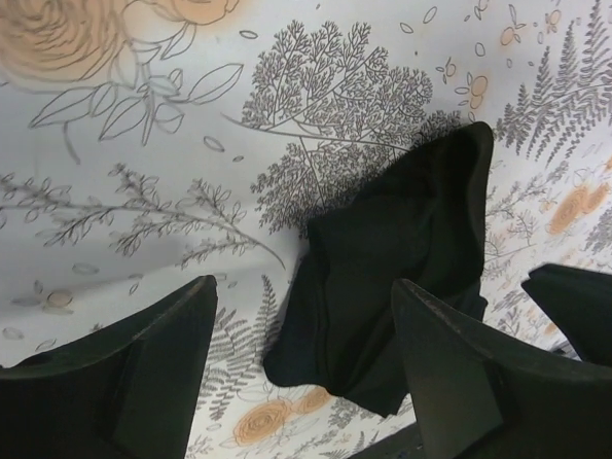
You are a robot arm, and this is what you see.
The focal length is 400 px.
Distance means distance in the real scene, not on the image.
A straight line from the spot at pixel column 123, row 359 to the spot at pixel column 384, row 108 would be 5.5 inches long.
A straight line from the spot at pixel column 508, row 413 to the spot at pixel column 497, row 4 would be 7.0 inches long.
A straight line from the spot at pixel column 237, row 203 to the spot at pixel column 104, row 149 would be 2.0 inches long.
The spot at pixel column 508, row 413 has a depth from the camera of 2.5 inches.
In camera coordinates, the spot at pixel column 104, row 149 has a depth of 4.9 inches.
The scene depth at the spot at pixel column 384, row 108 is 6.8 inches.
Out of the spot at pixel column 123, row 359 and the spot at pixel column 325, row 254, closest to the camera is the spot at pixel column 123, row 359.
The spot at pixel column 237, row 203 appears at a camera distance of 6.2 inches.
